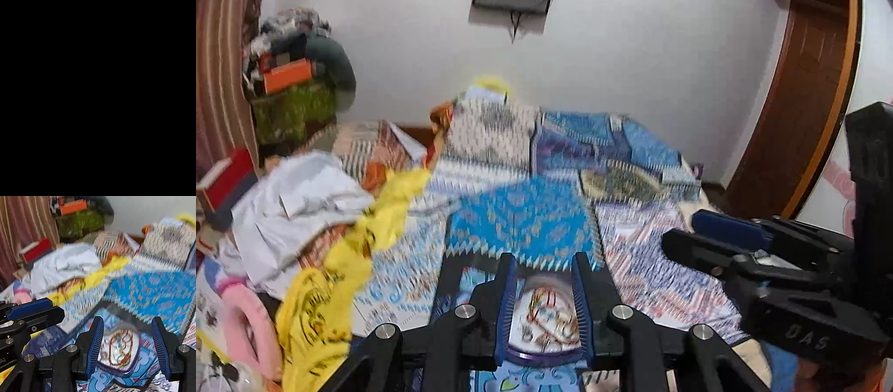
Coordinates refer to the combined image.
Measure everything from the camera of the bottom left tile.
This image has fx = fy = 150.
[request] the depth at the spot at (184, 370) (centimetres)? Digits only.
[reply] 5.7
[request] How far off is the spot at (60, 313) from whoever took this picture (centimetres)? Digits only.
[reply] 15.1
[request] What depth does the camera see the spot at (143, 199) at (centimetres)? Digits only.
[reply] 125.6
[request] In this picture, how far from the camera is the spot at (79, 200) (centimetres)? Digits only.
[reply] 131.1
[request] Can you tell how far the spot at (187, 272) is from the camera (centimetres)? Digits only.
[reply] 41.7
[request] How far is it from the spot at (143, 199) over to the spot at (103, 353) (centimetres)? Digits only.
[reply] 156.0
